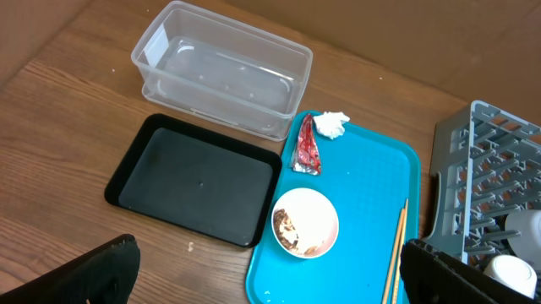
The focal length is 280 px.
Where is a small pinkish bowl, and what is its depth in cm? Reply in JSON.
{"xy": [301, 201], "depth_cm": 51.1}
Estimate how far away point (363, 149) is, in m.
0.615
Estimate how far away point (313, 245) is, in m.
0.489
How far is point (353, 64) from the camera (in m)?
0.723
